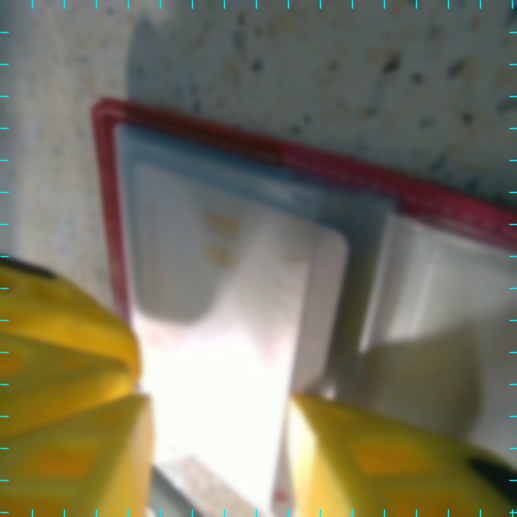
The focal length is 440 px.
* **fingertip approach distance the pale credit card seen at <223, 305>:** 1.3cm
